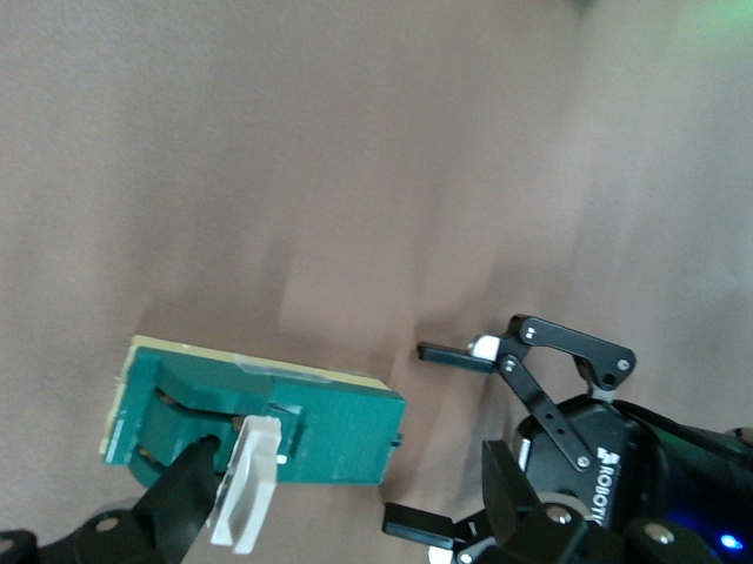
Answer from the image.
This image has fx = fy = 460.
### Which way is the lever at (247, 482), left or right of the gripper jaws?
My answer: left.

